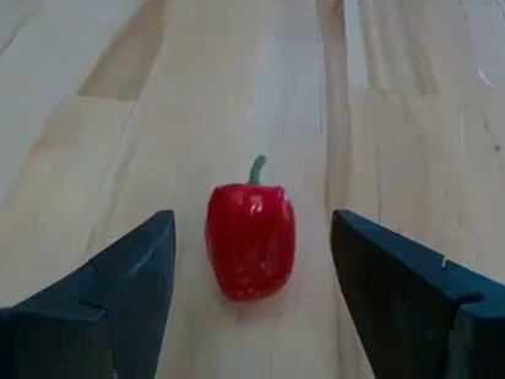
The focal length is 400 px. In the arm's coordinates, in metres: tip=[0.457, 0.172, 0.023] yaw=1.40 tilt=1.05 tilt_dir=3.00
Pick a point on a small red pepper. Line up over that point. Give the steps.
Small red pepper: at (251, 239)
Spot straight below the gripper: (260, 244)
Error right in the image ≈ -0.003 m
Error up in the image ≈ 0.001 m
Image right, in the arm's axes = (cos(yaw), sin(yaw)) = (cos(1.40), sin(1.40)) = (0.170, 0.985)
Image up, in the arm's axes = (-sin(yaw), cos(yaw)) = (-0.985, 0.170)
Move = error right × image right + error up × image up = -0.003 × (0.170, 0.985) + 0.001 × (-0.985, 0.170) = (-0.001, -0.003) m
Target = tip + move = (0.457, 0.172) + (-0.001, -0.003) = (0.456, 0.169) m
Length of the move = √((-0.001)² + (-0.003)²) = 0.003 m
Lined up before the move (within 0.02 m)? 0.003 < 0.02, so yes
